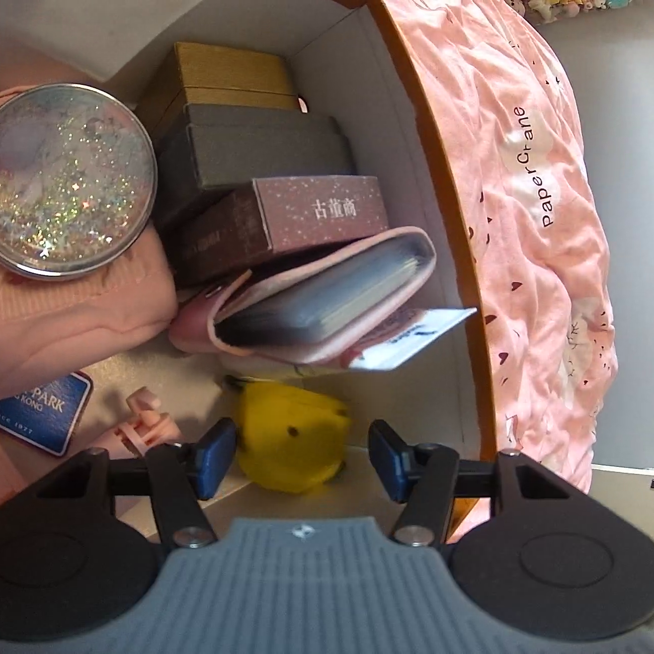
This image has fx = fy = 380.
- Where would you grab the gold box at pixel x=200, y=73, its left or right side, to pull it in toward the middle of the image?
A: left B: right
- B
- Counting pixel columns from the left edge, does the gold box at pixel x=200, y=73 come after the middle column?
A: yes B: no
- B
